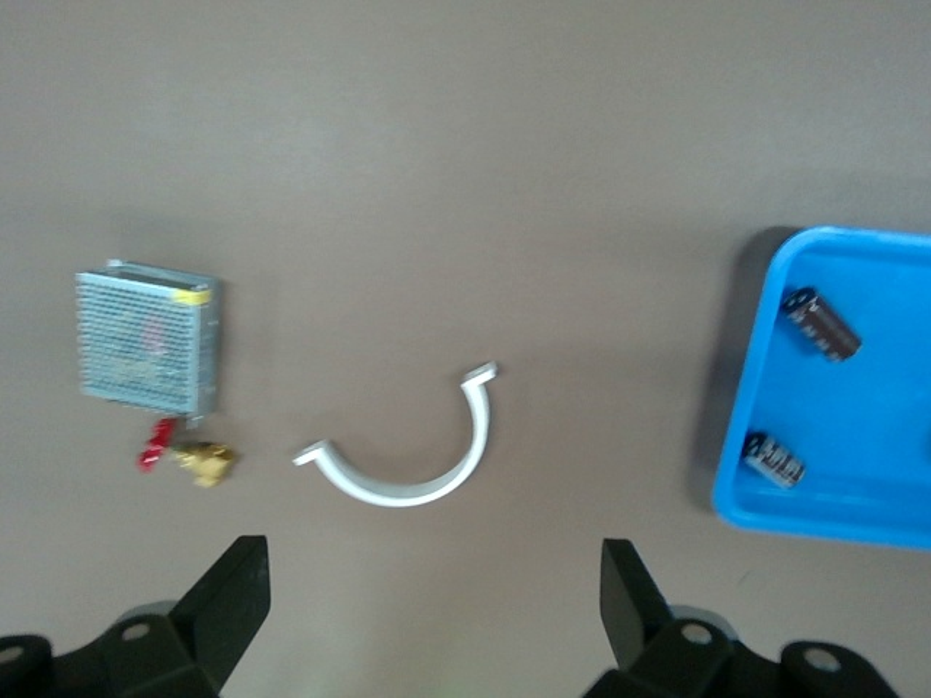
### If the capacitor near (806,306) were slid straight up to the top edge of the photo, would it still be in the left half?
no

### Suppose the robot wants the capacitor to leave its view as fast as possible. Should it rotate the camera right or left?
left

### Of the left or right border of the picture, which does the perforated metal box near (147,319) sit nearer to?
left

